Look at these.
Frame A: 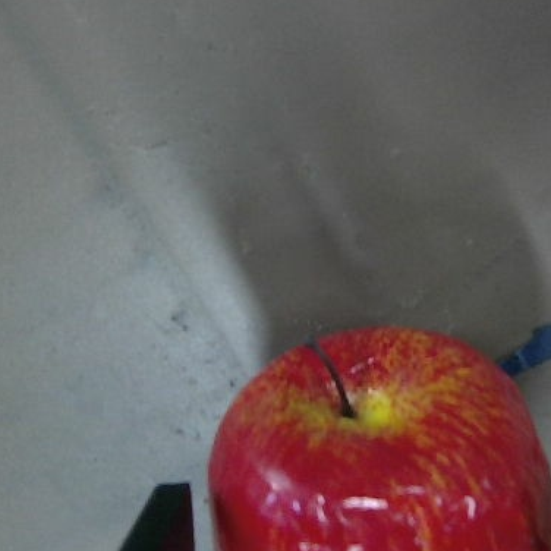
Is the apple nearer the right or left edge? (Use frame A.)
Right.

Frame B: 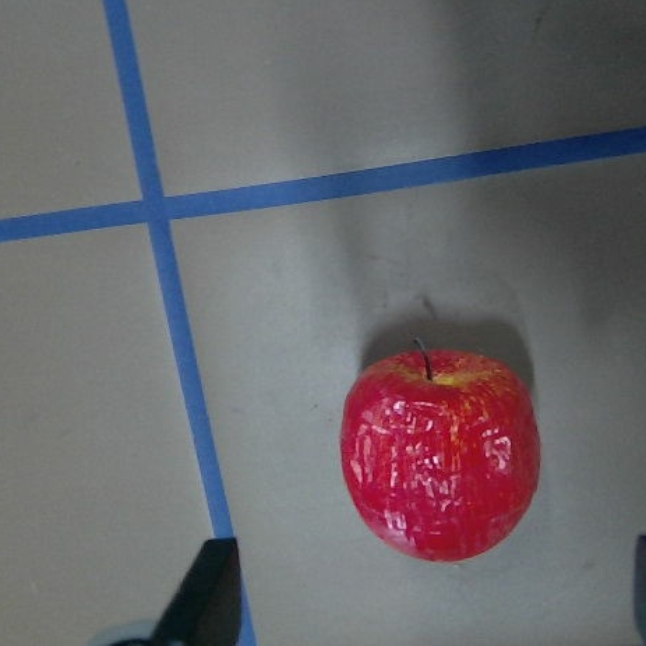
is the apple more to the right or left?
Right.

